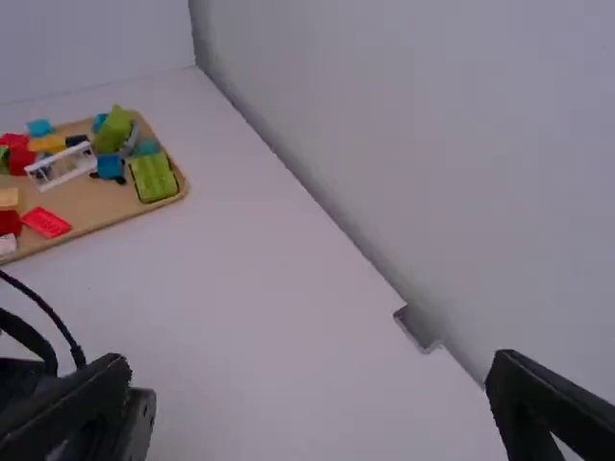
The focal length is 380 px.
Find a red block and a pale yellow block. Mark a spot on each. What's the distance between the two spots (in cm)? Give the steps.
Red block: at (22, 157), depth: about 57.8 cm
Pale yellow block: at (52, 143), depth: about 61.5 cm
Gap across the image: about 3.8 cm
Depth gap = 61.5 - 57.8 = 3.7 cm
Total distance = sqrt(gap across the image^2 + depth gap^2) = sqrt(3.8^2 + 3.7^2) = 5.3 cm
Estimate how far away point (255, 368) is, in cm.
43.1
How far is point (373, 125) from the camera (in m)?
0.477
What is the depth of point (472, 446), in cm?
40.0
